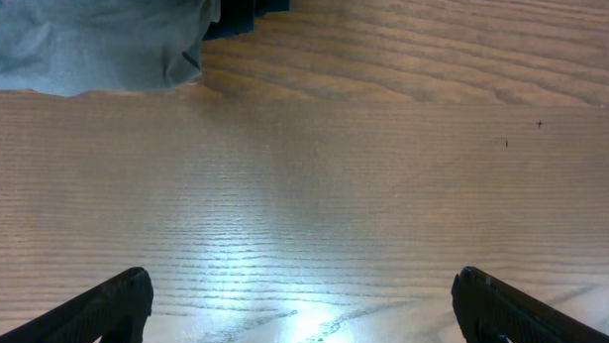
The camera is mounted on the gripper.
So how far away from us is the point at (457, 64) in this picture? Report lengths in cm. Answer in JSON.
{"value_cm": 28.0}
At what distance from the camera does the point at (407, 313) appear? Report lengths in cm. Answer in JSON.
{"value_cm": 29.5}
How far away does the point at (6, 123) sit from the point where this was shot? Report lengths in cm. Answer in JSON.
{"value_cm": 23.5}
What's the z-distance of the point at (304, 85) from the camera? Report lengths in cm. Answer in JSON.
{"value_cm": 26.3}
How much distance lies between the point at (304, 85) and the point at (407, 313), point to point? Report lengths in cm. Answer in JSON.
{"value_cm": 22.5}
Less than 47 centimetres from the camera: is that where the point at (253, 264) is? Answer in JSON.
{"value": true}
